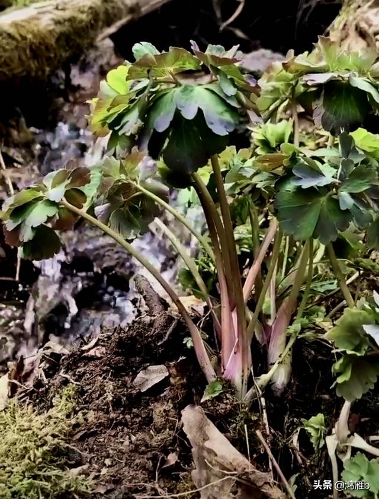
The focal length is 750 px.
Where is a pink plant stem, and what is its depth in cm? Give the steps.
Pixel: (259, 260)
Opposite edges: (244, 302), (275, 219)
Size in the image = √((275 − 244)² + (302 − 219)²) = 89 px
Physical size ≈ 5.7 cm
Distance = focal length × physical size / size in the image = 750 × 5.7 / 89 = 48.0 cm
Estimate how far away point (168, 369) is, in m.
0.487
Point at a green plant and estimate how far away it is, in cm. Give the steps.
Pixel: (315, 430)
Opposite edges: (313, 416), (318, 449)
Size in the image = √((318 − 313)² + (449 − 416)²) = 33 px
Physical size ≈ 2.0 cm
Distance = focal length × physical size / size in the image = 750 × 2.0 / 33 = 45.5 cm
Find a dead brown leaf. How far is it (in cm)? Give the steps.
Pixel: (150, 377)
Opposite edges: (133, 385), (166, 368)
Size in the image = √((166 − 133)² + (385 − 368)²) = 37 px
Physical size ≈ 2.4 cm
Distance = focal length × physical size / size in the image = 750 × 2.4 / 37 = 48.6 cm
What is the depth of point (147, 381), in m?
0.485
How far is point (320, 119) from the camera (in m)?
0.444
